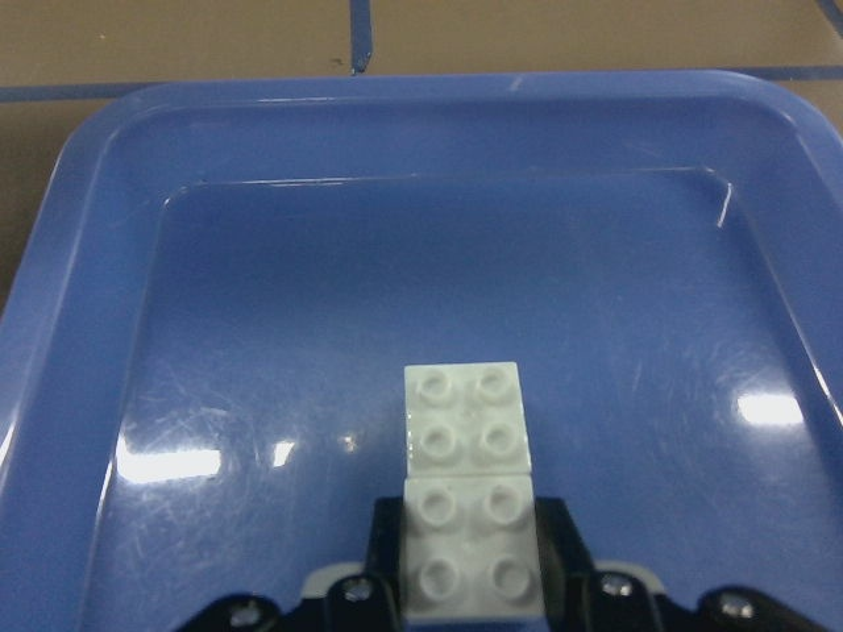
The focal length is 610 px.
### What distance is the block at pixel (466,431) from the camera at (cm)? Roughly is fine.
Depth: 16cm.

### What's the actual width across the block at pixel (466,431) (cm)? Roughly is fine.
Probably around 3cm.

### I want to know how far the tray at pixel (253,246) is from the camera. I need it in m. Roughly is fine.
I'd estimate 0.22m.

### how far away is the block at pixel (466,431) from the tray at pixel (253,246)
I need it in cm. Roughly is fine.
Estimated: 11cm.

